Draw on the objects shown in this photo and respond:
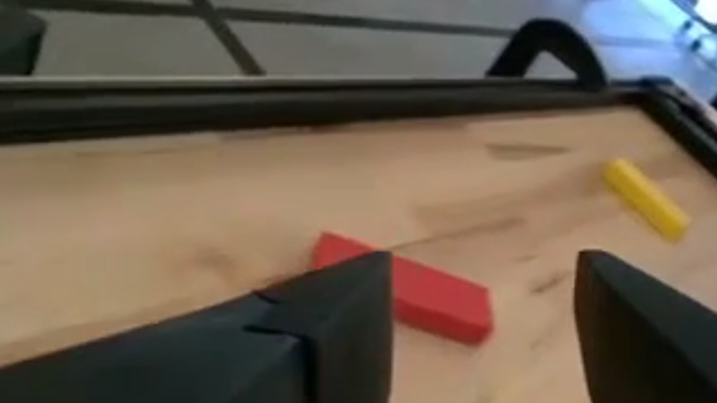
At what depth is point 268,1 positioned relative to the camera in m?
2.498

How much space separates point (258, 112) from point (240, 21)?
6.583 feet

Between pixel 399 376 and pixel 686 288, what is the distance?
270 mm

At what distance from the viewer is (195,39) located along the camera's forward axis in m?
2.131

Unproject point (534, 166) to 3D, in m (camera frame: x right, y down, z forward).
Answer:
(0.129, -0.026, 0.528)

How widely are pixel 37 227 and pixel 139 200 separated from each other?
46 millimetres

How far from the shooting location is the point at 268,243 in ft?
1.147

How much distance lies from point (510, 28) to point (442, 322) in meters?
3.242

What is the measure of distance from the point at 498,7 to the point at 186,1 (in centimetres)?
180.3

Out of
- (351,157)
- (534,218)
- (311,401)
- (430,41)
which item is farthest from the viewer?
(430,41)

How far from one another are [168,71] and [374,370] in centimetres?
196.5

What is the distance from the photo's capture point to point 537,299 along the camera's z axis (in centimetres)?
40.9

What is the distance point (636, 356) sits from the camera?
0.082 meters

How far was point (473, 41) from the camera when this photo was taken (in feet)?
10.080

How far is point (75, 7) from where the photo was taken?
6.469 feet

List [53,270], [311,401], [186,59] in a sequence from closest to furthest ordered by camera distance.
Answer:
1. [311,401]
2. [53,270]
3. [186,59]

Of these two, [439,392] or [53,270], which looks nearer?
[53,270]

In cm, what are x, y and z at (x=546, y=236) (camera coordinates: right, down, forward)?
(12.1, 2.2, 46.4)

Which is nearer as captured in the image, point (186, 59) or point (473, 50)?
point (186, 59)

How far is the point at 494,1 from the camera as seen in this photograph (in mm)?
3566

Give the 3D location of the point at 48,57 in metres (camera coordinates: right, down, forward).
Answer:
(-0.731, -0.342, 1.778)

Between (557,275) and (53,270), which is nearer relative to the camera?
(53,270)

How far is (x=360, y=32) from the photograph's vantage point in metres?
2.641
